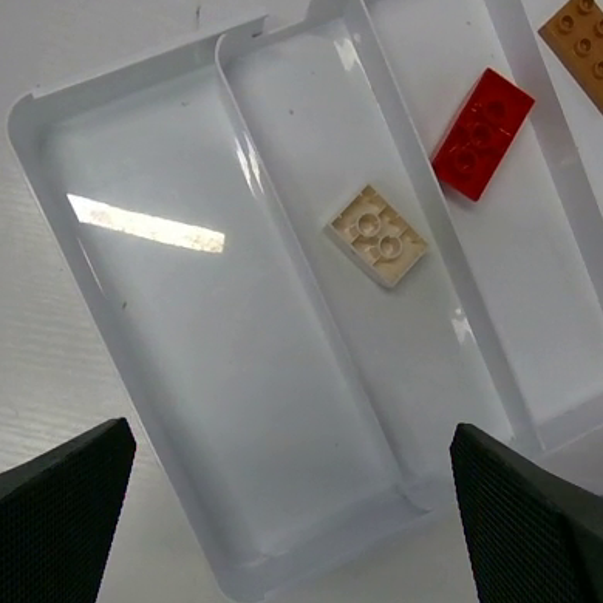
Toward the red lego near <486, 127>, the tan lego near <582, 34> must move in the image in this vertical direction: down.
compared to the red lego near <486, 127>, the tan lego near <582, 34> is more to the right in this shot.
